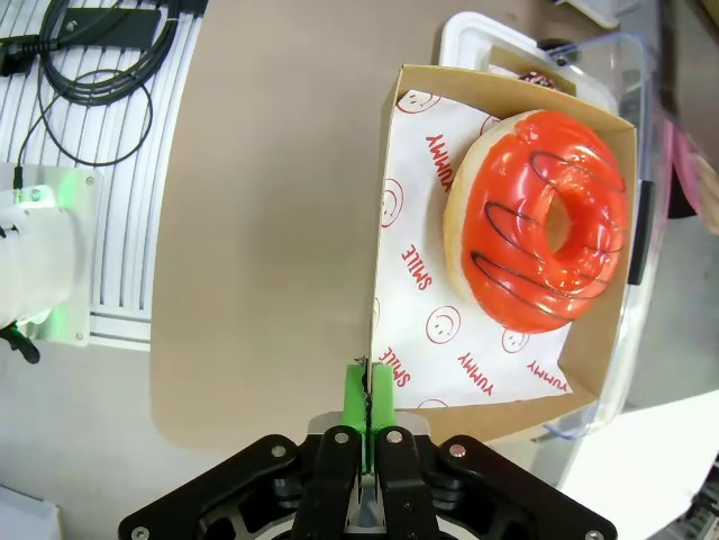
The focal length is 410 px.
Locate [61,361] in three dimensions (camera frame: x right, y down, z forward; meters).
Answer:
(-0.970, 0.269, 1.051)

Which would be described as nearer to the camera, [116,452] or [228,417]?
[228,417]

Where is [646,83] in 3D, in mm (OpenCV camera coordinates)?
(278, -189, 293)

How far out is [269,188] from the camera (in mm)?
386

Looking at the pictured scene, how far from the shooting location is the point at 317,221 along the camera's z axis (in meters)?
0.41

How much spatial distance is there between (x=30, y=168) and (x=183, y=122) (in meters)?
0.28

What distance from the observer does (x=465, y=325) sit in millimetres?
212

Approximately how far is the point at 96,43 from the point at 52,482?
152.3cm

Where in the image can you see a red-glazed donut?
[538,221]

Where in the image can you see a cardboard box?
(584, 372)

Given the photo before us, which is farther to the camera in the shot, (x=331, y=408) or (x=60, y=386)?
(x=60, y=386)

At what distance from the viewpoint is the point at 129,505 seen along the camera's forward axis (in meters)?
1.20

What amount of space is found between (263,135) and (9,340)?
42.2cm

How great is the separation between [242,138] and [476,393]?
30.8 cm

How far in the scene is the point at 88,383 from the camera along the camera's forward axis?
1092 millimetres

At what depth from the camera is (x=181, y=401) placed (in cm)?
39.8

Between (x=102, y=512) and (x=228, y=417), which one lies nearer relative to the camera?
(x=228, y=417)

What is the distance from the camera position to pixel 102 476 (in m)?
1.15

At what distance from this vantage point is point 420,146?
181mm
